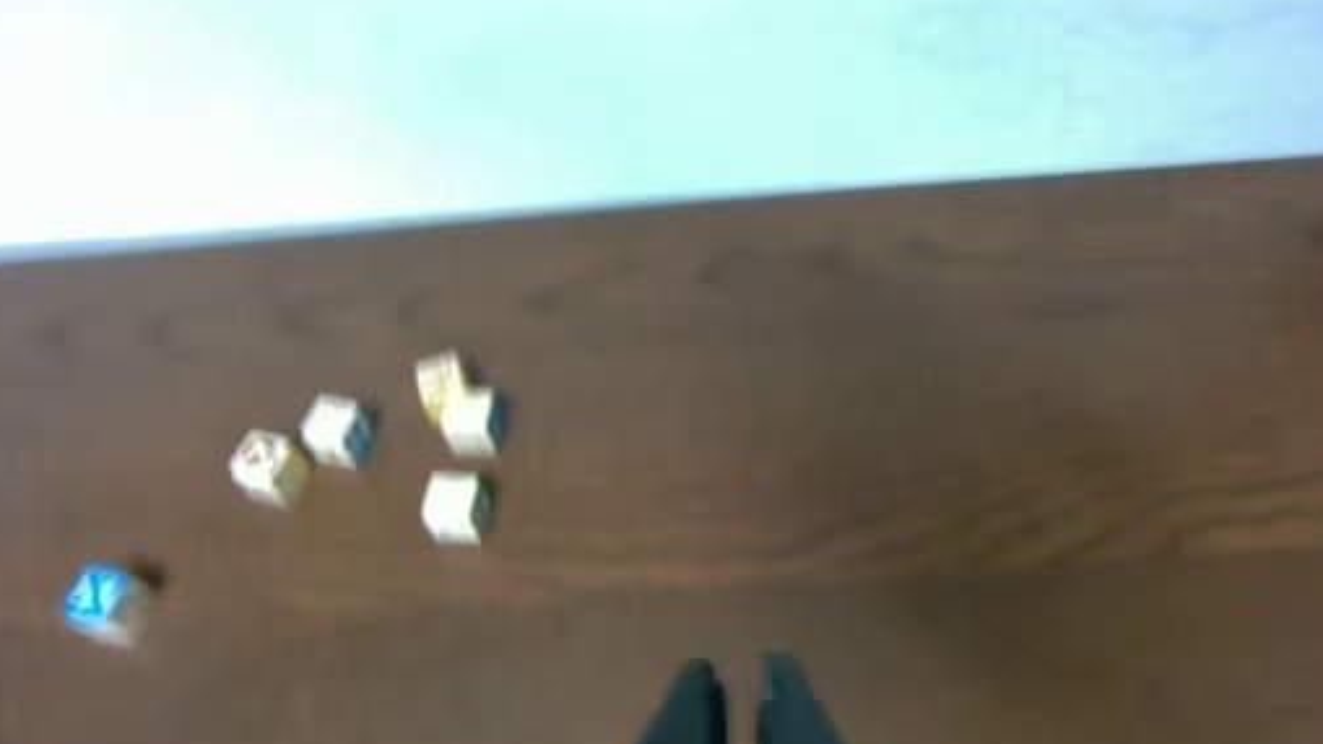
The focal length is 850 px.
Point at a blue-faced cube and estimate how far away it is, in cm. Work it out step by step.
Location: (102, 610)
Opposite edges: (92, 638), (126, 571)
Apparent span = sqrt((126 - 92)^2 + (638 - 571)^2) = 75 px
Real span ≈ 4.5 cm
Distance = focal length * real span / apparent span = 850 * 4.5 / 75 = 51.0 cm
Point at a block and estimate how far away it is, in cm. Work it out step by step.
Location: (271, 461)
Opposite edges: (241, 448), (301, 488)
Apparent span = sqrt((301 - 241)^2 + (488 - 448)^2) = 72 px
Real span ≈ 4.5 cm
Distance = focal length * real span / apparent span = 850 * 4.5 / 72 = 53.1 cm
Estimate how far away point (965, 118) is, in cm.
65.0
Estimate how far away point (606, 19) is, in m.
0.57
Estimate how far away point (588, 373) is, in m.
0.61
